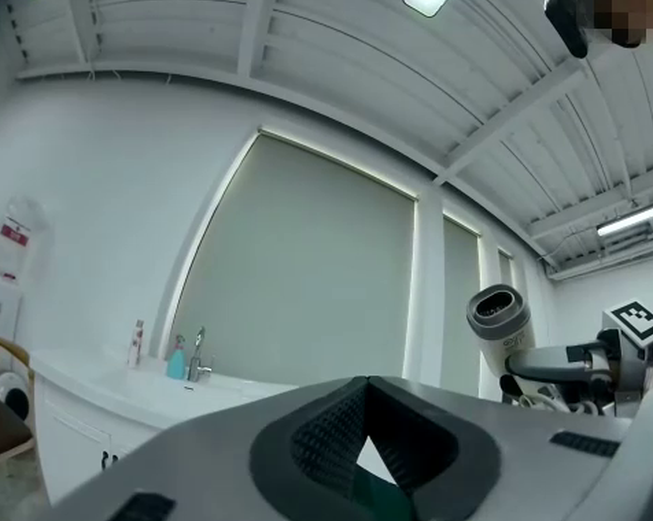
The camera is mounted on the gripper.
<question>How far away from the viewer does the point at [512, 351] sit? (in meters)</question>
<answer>Maybe 0.148 meters.</answer>
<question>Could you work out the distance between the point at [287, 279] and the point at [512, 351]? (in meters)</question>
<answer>Roughly 1.235 meters in a straight line.</answer>
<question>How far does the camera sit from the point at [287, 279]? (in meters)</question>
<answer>I'd say 1.304 meters.</answer>
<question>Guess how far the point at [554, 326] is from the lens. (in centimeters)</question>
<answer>Its depth is about 197.4 centimeters.</answer>
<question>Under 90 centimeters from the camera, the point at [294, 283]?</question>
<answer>No</answer>
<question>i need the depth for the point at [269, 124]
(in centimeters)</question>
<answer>About 155.0 centimeters.</answer>
